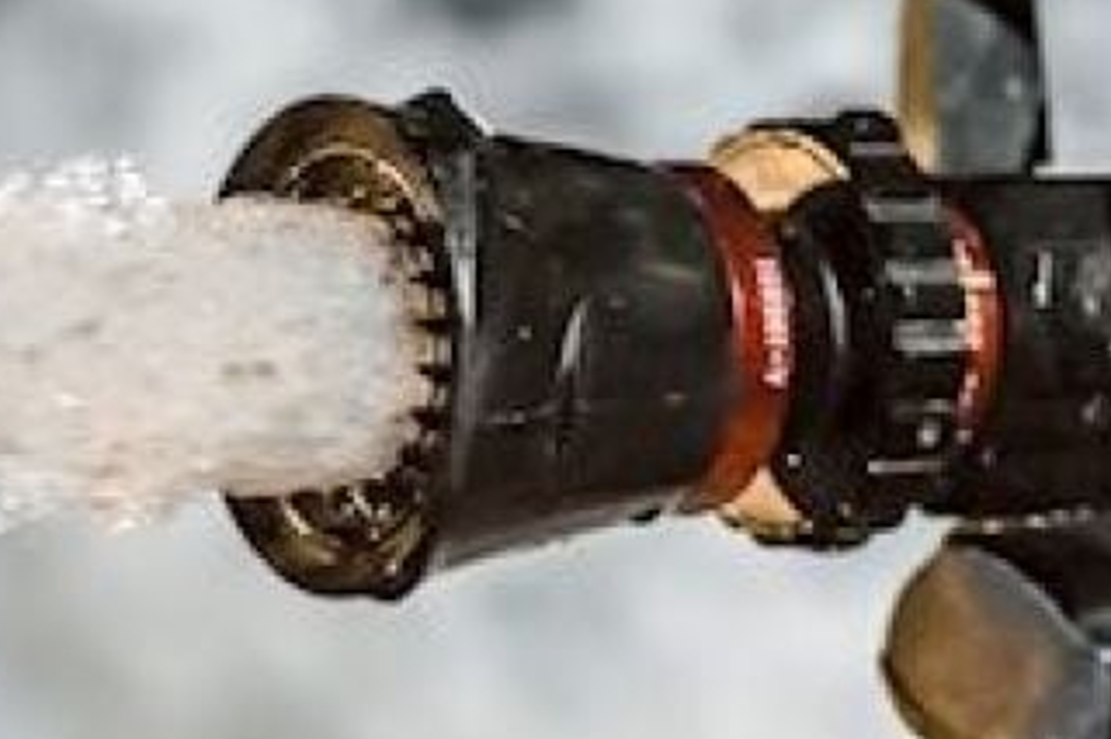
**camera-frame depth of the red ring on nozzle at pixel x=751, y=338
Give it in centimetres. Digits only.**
119

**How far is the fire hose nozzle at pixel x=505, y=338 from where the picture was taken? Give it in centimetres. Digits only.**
114

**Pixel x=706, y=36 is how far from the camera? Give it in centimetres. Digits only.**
196

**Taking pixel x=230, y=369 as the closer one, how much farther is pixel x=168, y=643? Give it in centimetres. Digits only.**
91

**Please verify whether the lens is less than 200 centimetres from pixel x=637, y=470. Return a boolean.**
true

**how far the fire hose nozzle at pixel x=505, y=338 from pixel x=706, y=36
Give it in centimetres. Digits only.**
82

